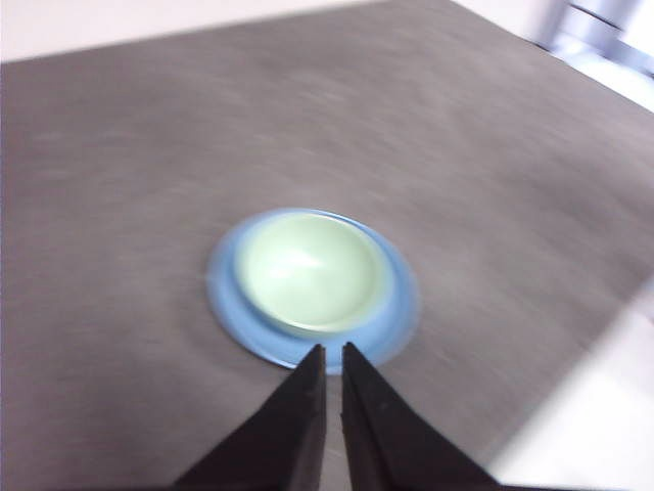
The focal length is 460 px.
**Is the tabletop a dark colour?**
Yes, the tabletop is a dark grey-brown.

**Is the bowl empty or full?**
The bowl looks empty.

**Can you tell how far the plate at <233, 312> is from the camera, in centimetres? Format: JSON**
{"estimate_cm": 44.8}

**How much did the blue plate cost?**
I can't tell the plate's price from the photo.

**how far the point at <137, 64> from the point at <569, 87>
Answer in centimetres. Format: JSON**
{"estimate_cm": 79.0}

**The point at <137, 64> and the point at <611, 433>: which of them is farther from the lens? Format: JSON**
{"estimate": "point at <137, 64>"}

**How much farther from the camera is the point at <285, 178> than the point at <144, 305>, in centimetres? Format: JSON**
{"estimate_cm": 15.6}

